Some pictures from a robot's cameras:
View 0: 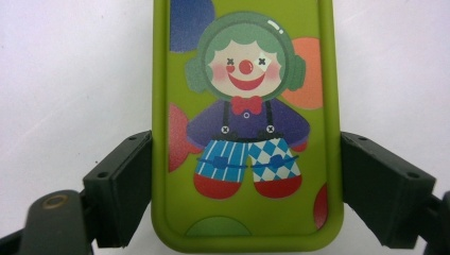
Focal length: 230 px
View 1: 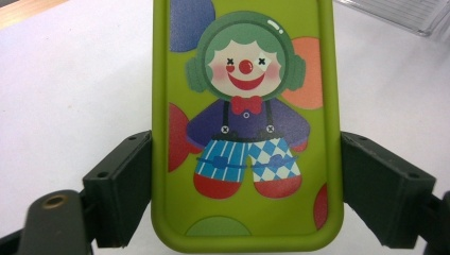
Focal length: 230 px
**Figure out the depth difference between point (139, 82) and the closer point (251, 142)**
roughly 138 mm

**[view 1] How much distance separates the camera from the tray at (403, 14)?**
roughly 270 mm

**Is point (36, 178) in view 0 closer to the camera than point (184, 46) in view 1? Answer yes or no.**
no

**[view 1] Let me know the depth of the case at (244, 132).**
roughly 84 mm

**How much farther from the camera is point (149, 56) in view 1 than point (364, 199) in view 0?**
167 mm

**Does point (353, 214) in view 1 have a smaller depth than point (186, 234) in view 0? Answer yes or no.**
no

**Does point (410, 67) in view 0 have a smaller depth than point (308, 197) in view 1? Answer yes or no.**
no

